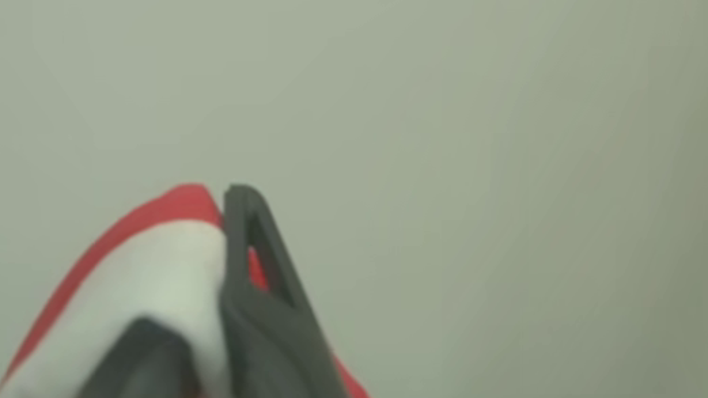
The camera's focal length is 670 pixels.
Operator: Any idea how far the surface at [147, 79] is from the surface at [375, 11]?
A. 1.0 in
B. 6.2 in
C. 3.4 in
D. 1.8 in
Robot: B
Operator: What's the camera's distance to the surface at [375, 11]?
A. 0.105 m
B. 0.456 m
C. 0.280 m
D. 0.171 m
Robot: B
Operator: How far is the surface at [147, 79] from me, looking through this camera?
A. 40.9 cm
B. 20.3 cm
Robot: A
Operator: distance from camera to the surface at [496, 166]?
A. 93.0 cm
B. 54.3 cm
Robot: B
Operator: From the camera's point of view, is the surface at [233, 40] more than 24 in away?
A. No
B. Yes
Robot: A
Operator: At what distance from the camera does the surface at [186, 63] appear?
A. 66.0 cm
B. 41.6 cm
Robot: B
